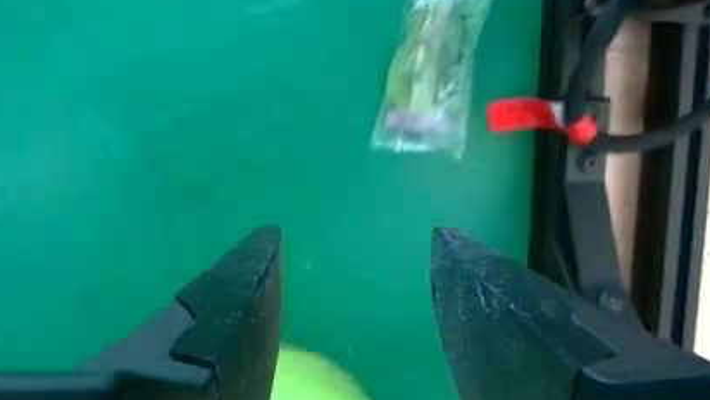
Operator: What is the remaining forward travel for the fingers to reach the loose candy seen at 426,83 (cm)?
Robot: 14.2cm
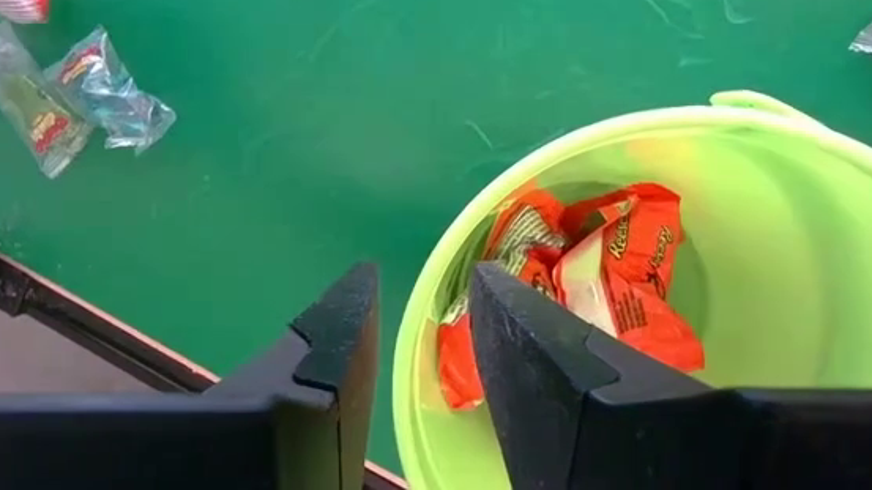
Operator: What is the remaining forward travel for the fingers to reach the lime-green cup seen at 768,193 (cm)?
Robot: 5.4cm
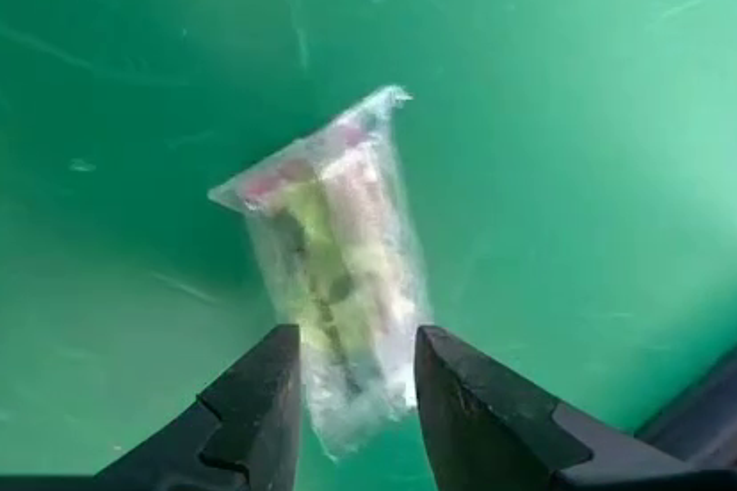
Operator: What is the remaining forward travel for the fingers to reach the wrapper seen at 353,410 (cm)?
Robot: 2.1cm
